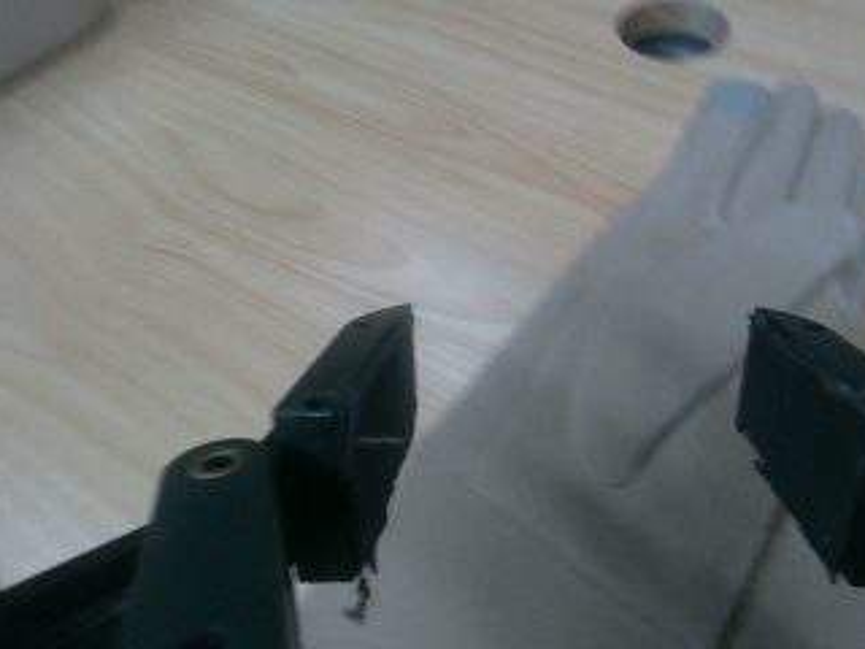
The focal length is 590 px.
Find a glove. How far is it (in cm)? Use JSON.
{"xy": [582, 504], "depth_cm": 15.6}
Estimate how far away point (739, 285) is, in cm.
16.8
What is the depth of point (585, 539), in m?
0.150
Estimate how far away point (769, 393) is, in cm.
9.2
